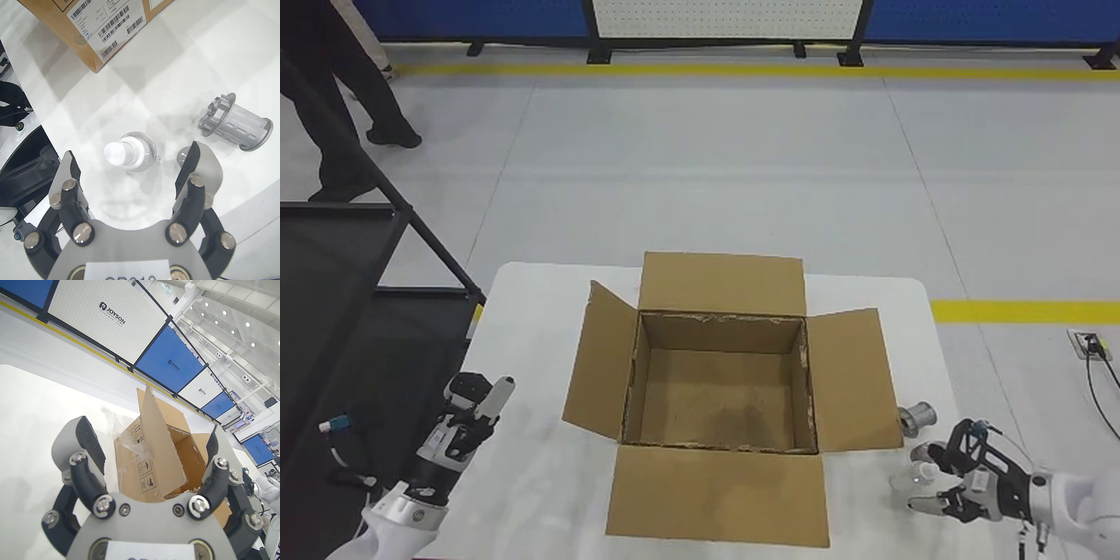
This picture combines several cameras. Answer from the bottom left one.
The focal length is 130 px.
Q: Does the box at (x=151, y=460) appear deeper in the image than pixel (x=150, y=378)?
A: No.
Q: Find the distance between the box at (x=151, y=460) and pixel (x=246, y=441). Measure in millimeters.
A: My estimate is 6529 millimeters.
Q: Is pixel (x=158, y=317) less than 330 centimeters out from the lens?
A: Yes.
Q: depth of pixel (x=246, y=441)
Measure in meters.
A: Roughly 4.944 meters from the viewpoint.
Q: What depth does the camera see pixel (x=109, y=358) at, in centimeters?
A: 230.4 centimeters.
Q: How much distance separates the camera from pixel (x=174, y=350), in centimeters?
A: Somewhere near 241.7 centimeters.
